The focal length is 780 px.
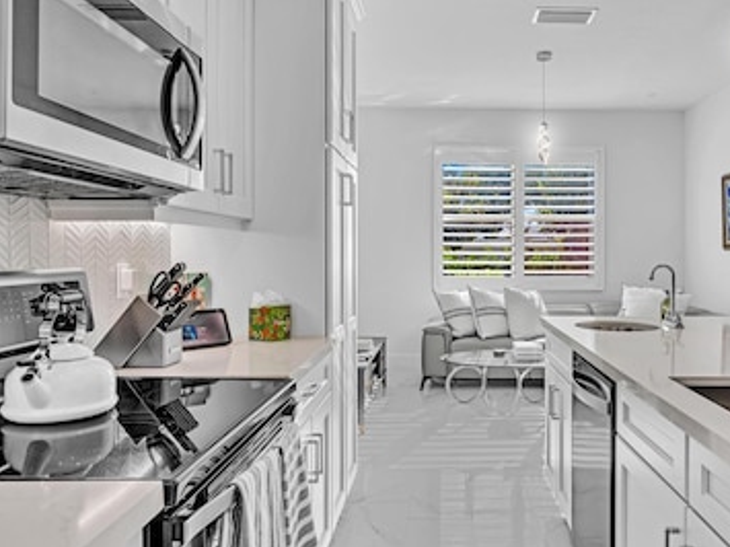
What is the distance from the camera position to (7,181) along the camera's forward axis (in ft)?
5.66

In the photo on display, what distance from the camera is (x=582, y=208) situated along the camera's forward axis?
24.4 feet

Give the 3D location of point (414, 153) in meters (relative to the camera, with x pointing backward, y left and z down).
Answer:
(-7.53, -0.49, -1.16)

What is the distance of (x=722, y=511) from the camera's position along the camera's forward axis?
4.32 feet

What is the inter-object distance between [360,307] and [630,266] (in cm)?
267

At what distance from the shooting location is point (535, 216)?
7441 millimetres

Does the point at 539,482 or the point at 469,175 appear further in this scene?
the point at 469,175

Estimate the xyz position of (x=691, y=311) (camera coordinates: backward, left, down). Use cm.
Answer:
(-684, -299, 35)

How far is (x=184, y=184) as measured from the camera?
190 centimetres

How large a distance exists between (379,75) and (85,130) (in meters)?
4.96

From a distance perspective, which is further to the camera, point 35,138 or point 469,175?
point 469,175

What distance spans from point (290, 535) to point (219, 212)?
118 centimetres

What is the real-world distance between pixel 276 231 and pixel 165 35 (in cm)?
141

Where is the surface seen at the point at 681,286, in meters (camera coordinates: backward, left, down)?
(-7.35, -3.10, 0.13)

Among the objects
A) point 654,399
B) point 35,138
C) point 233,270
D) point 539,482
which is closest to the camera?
point 35,138

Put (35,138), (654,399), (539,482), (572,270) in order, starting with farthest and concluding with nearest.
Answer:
1. (572,270)
2. (539,482)
3. (654,399)
4. (35,138)

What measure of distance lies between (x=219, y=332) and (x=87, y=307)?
792 mm

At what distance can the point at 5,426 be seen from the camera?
1.54m

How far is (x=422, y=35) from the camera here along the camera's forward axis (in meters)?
5.02

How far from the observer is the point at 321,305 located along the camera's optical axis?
310 centimetres

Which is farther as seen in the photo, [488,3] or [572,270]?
[572,270]

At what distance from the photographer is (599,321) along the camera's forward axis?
11.6 feet

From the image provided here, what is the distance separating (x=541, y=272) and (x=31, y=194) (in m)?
5.96
